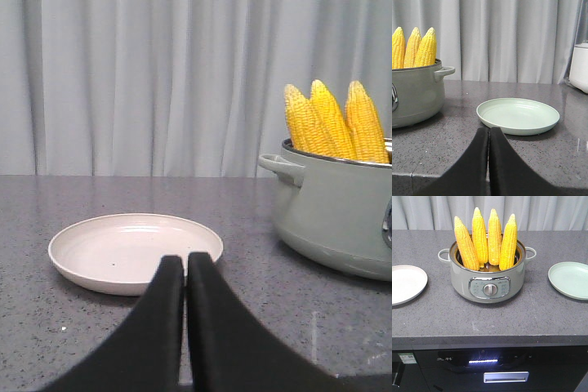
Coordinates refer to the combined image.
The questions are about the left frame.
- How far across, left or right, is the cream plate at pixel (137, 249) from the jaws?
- About 55 millimeters left, I think.
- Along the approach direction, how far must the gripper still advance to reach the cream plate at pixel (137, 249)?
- That'd be 327 millimeters.
